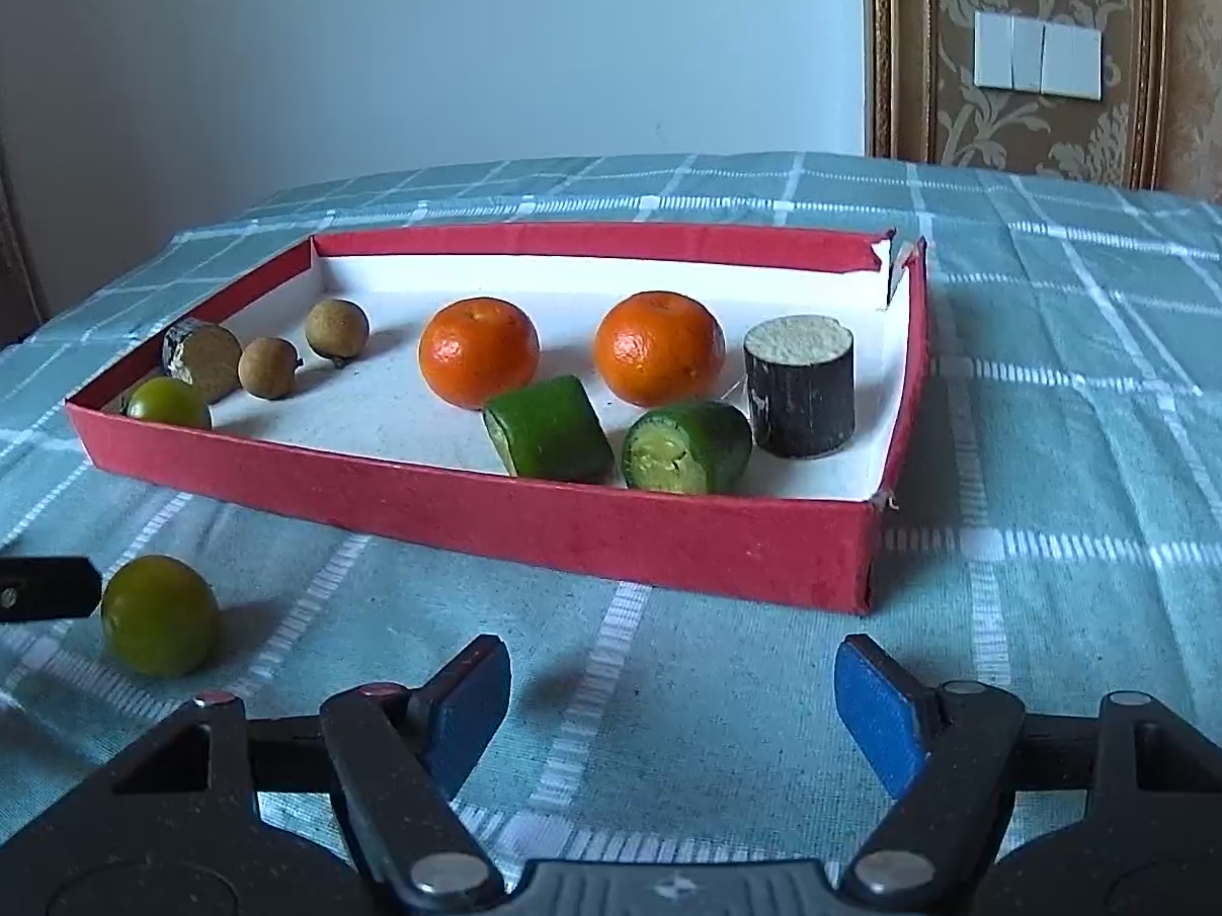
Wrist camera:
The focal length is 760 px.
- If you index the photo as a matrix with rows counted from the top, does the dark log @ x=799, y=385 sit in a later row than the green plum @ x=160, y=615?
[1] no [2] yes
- 1
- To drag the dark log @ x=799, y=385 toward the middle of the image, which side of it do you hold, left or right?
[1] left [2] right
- 1
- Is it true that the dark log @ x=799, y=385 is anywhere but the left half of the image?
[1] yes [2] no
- 1
